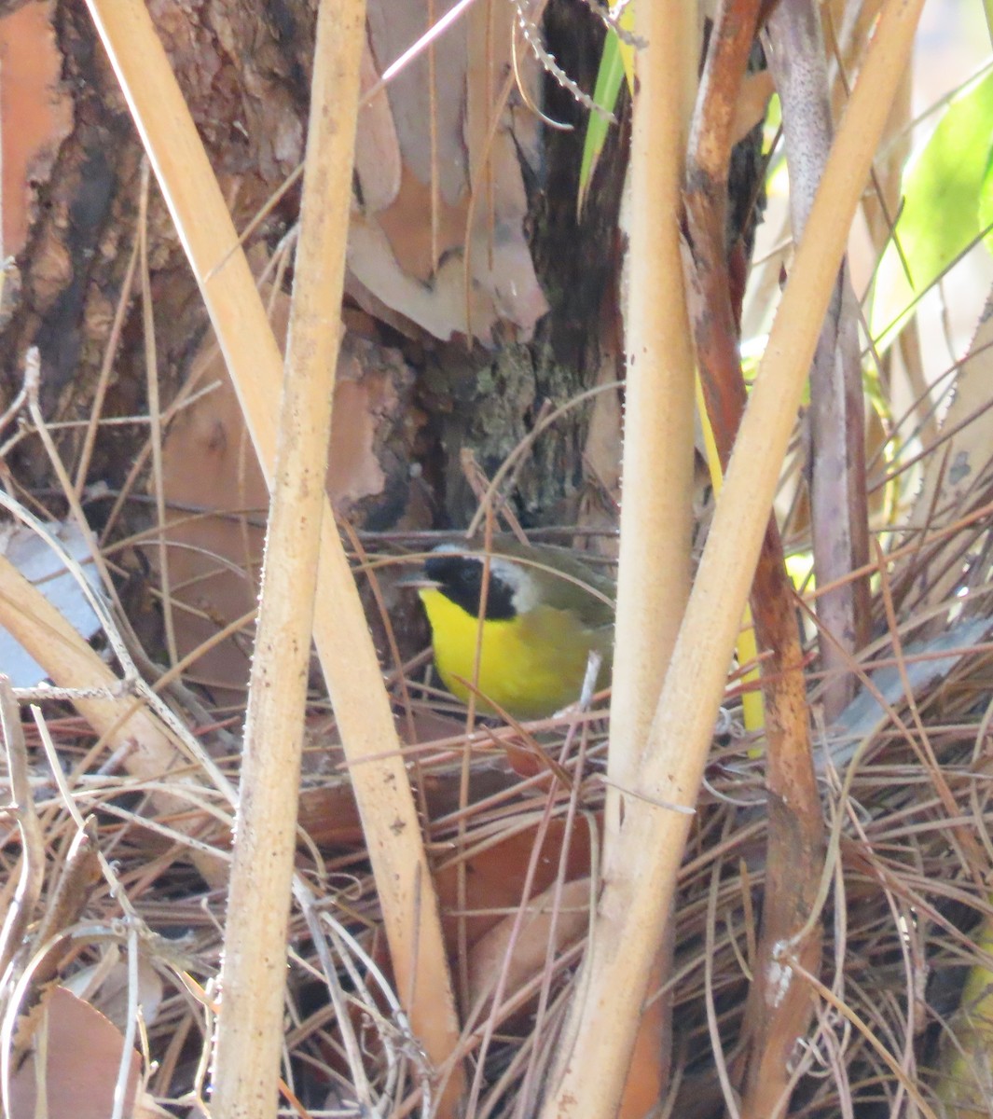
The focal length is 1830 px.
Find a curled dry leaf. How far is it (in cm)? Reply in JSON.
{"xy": [528, 941], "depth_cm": 62.6}
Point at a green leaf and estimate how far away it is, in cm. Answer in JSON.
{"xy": [605, 100], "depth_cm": 67.3}
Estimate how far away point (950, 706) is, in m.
0.659
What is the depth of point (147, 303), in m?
0.726
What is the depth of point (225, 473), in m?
0.769
